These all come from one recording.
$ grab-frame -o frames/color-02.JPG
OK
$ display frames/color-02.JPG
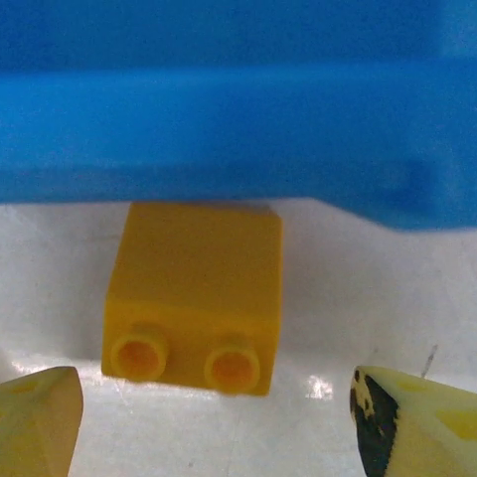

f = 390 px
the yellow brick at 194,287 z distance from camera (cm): 7.3
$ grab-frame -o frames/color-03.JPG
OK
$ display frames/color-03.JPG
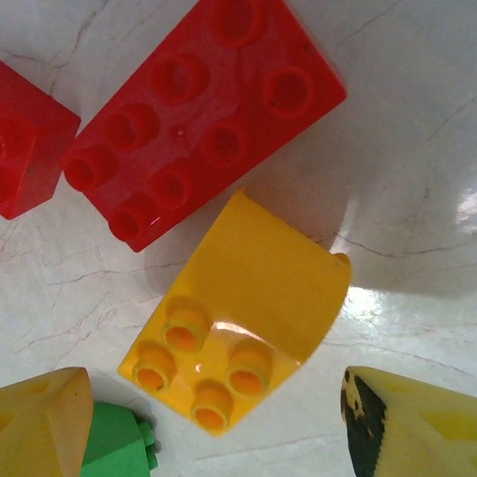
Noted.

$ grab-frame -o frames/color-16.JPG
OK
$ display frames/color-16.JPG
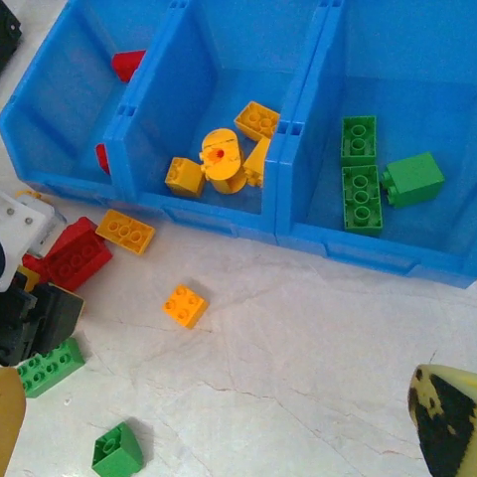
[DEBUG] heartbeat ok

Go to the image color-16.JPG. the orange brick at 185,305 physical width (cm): 3.5
